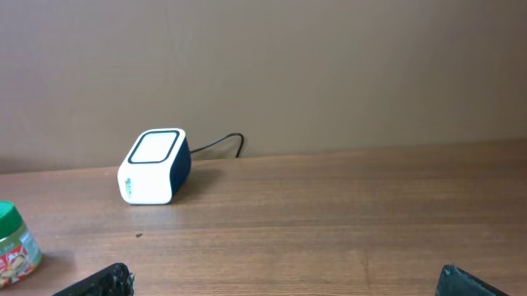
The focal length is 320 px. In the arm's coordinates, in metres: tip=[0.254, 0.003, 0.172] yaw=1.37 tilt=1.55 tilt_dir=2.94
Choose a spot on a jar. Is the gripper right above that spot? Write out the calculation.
Jar: at (8, 256)
Going straight down, the gripper lands: below the image
Gap right in the image ~ -0.329 m
Gap up in the image ~ 0.202 m
Image right, in the arm's axes = (cos(yaw), sin(yaw)) = (cos(1.37), sin(1.37)) = (0.199, 0.980)
Image up, in the arm's axes = (-sin(yaw), cos(yaw)) = (-0.980, 0.199)
Move = gap right * image right + gap up * image up = -0.329 * (0.199, 0.980) + 0.202 * (-0.980, 0.199) = (-0.263, -0.282) m
New position = tip + move = (0.254, 0.003) + (-0.263, -0.282) = (-0.009, -0.279) m
Length of the move = sqrt((-0.263)**2 + (-0.282)**2) = 0.386 m
Lined up (within 0.02 m)? 0.386 >= 0.02, so no
